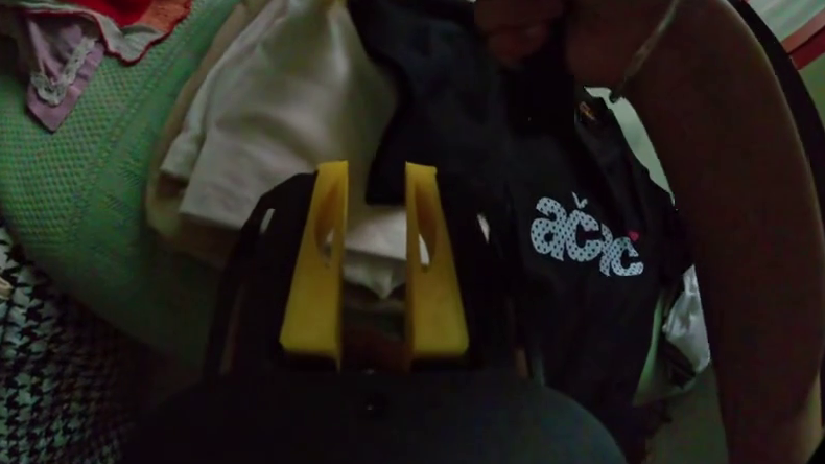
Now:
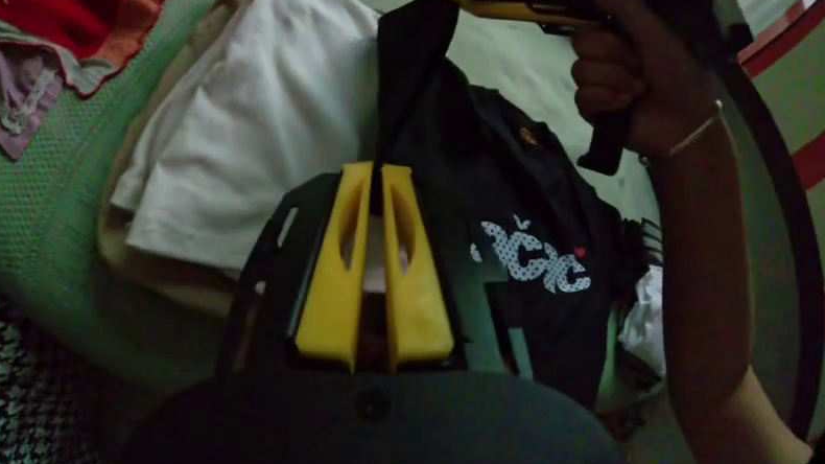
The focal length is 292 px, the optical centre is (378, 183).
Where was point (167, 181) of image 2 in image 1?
[224, 144]
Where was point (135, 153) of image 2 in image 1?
[188, 116]
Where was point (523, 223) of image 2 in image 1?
[581, 201]
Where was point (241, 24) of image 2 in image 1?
out of view
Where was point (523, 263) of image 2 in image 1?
[580, 244]
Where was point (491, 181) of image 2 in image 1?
[551, 155]
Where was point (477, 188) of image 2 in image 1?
[539, 162]
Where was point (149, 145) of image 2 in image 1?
[204, 108]
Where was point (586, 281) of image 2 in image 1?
[639, 266]
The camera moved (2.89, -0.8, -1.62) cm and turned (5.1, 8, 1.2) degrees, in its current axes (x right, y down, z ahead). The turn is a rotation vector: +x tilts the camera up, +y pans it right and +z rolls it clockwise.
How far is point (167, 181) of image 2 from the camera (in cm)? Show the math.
Match in image 1: (224, 144)
Lens distortion: too large to triangulate
Estimated depth ≈ 20.4 cm
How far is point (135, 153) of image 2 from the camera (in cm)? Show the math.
Match in image 1: (188, 116)
Lens distortion: too large to triangulate
Estimated depth ≈ 21.6 cm
